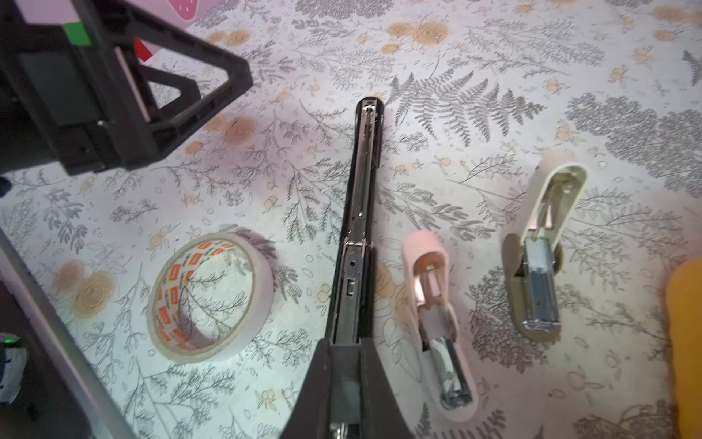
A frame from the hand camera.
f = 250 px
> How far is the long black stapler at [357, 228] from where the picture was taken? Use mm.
The depth is 187 mm.
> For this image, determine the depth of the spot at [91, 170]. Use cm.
Roughly 11.6 cm from the viewpoint.
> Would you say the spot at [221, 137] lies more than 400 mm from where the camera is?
No.
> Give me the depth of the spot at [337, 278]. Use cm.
17.7 cm, roughly.
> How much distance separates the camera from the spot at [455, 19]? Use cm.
31.9 cm or so.
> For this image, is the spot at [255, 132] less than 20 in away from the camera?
Yes.
